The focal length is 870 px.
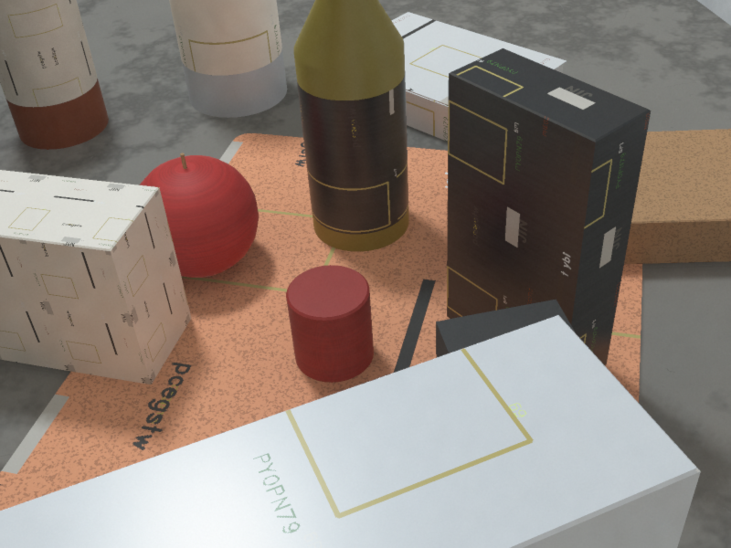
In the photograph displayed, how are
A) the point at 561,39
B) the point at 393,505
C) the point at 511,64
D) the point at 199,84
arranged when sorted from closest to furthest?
the point at 393,505
the point at 511,64
the point at 199,84
the point at 561,39

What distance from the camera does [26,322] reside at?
503mm

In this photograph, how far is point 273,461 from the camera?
0.211 metres

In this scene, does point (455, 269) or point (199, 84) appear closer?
point (455, 269)

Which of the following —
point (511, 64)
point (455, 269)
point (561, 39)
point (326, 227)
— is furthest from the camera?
point (561, 39)

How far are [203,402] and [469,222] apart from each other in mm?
182

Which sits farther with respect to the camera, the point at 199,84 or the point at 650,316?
the point at 199,84

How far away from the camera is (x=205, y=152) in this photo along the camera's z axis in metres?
0.713

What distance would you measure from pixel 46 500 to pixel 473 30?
0.742 m

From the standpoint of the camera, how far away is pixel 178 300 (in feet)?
1.744

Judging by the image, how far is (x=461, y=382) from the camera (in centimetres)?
22.8

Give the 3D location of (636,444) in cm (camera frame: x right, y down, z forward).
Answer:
(6.5, 4.1, 20.9)

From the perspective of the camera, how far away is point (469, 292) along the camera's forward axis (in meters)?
0.510

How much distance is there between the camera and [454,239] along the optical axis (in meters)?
0.497

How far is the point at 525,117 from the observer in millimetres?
407

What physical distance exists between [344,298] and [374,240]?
4.59 inches

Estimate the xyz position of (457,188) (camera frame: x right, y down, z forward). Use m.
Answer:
(0.050, -0.046, 0.474)

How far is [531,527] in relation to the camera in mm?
193

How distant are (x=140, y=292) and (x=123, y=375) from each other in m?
0.059

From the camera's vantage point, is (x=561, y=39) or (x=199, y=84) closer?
(x=199, y=84)

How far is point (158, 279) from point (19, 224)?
0.080 metres

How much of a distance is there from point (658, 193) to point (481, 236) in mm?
164

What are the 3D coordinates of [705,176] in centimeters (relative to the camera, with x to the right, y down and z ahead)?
(22.7, -6.5, 58.3)
